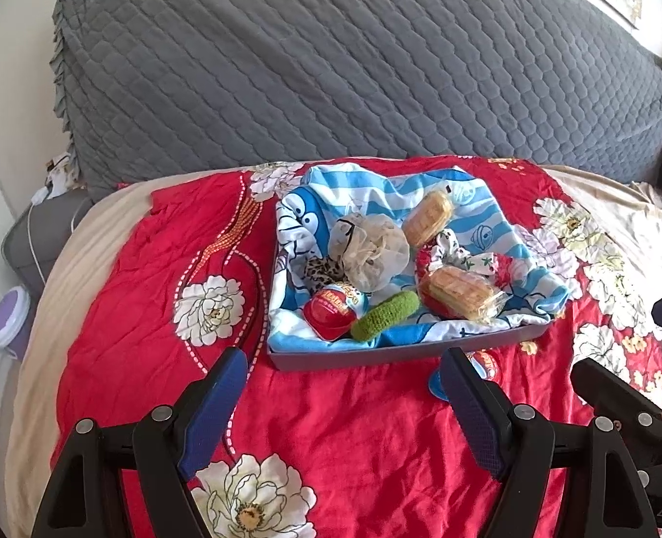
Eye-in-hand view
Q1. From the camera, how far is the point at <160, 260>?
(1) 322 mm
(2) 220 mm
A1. 1

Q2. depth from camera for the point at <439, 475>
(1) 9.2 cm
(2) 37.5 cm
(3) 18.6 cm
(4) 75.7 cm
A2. 3

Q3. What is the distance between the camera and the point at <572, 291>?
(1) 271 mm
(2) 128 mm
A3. 1

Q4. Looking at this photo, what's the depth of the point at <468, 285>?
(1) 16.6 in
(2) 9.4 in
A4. 2

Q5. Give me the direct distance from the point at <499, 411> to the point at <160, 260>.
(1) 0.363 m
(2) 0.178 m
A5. 1

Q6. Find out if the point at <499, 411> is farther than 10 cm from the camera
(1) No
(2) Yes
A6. 1

